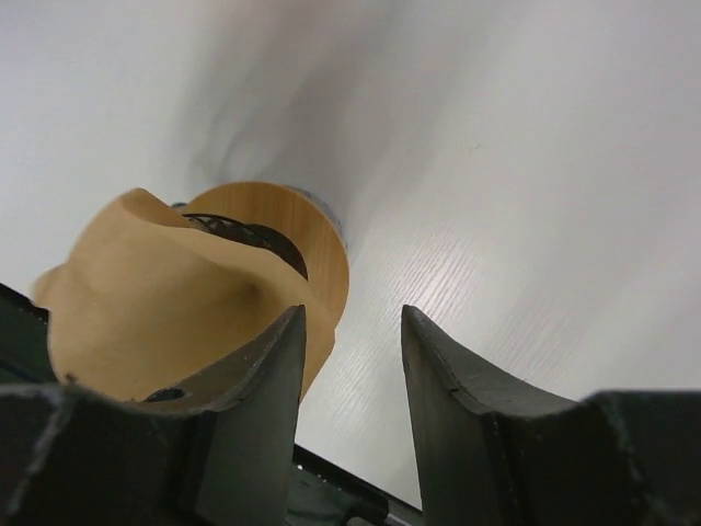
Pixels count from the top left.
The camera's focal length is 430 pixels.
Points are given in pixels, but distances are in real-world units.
If I drew a straight line from point x=559, y=161 to point x=375, y=311, how long would it be? Tell me briefly.

The straight-line distance between point x=559, y=161 and point x=375, y=311 is 19.8 cm.

Measure how far point x=592, y=92 and point x=366, y=163 are from each other. Tell me briefly.

The Euclidean distance from point x=592, y=92 to point x=366, y=163 measures 18.9 cm.

How far back from the lens is point x=559, y=161? Tell me briefly.

The range from the camera to point x=559, y=161 is 35.0 cm.

